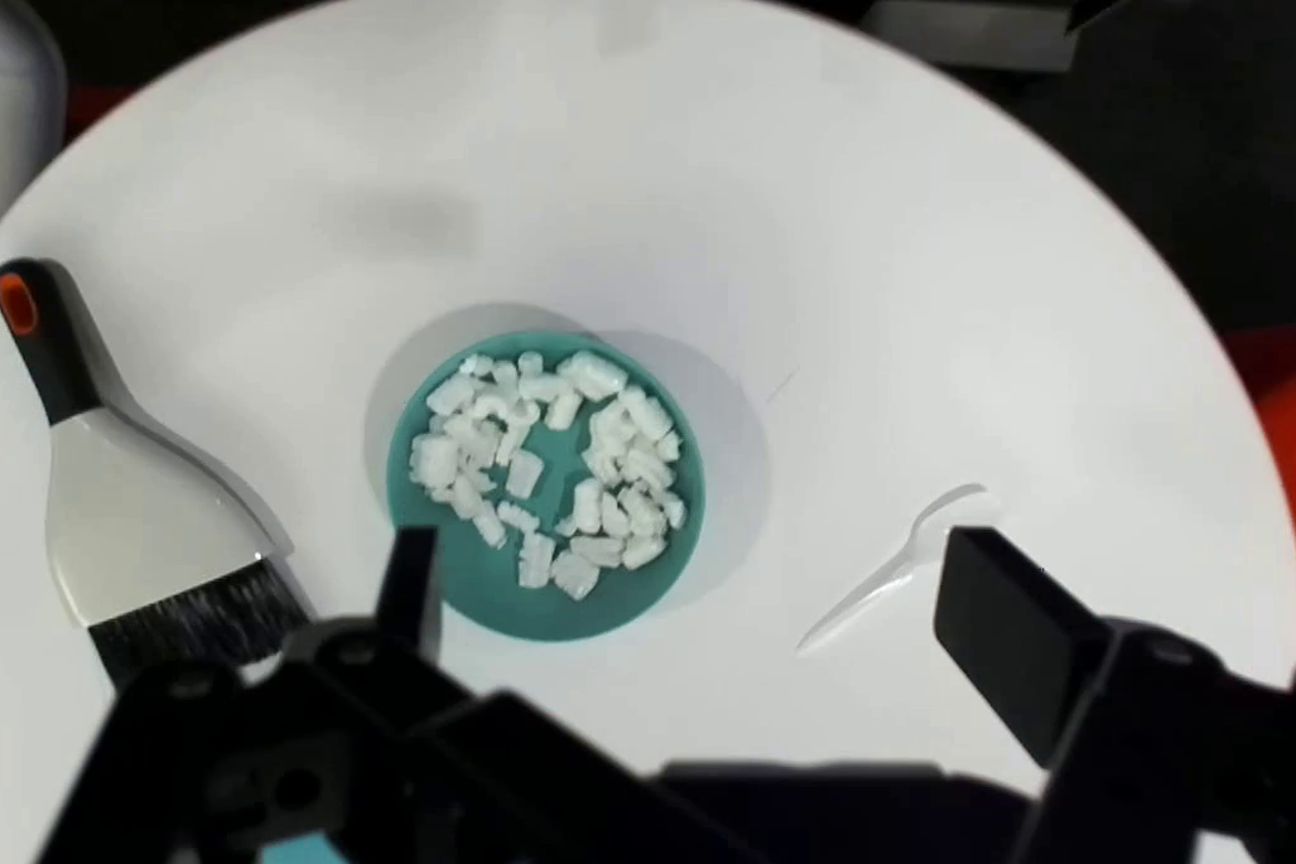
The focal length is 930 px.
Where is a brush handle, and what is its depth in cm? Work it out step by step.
Location: (32, 304)
Edges: (15, 260), (76, 414)
Size in the image = √((76 - 15)² + (414 - 260)²) = 166 px
True size ≈ 9.5 cm
Distance from the camera = focal length × true size / size in the image = 930 × 9.5 / 166 = 53.2 cm
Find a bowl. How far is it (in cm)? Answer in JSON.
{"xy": [525, 613], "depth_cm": 57.2}
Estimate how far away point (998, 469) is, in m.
0.53
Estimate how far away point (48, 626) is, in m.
0.63
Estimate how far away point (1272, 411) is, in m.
0.83
